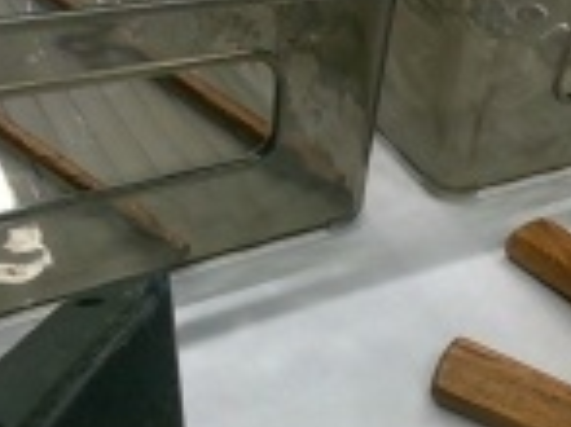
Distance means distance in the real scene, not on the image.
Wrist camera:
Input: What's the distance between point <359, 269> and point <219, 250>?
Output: 38 millimeters
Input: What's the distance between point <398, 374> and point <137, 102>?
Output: 138 millimeters
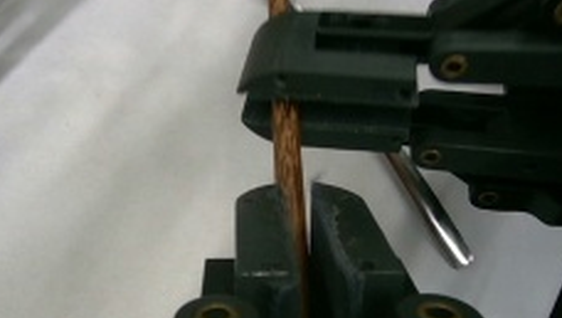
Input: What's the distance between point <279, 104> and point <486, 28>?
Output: 43 millimeters
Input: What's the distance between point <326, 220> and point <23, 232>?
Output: 125 millimeters
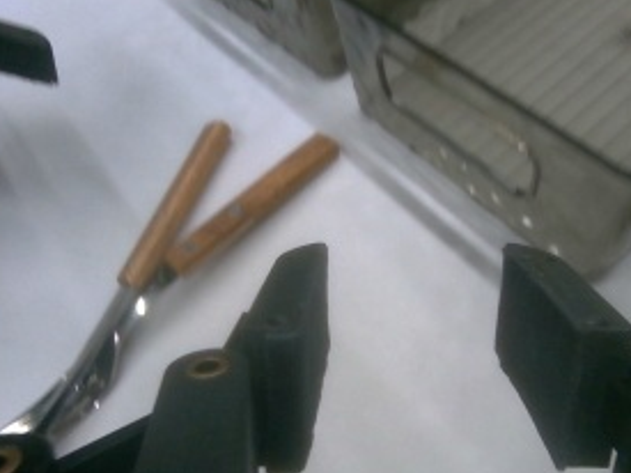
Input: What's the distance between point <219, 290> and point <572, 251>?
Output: 154 millimeters
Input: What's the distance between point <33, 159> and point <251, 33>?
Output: 151 millimeters
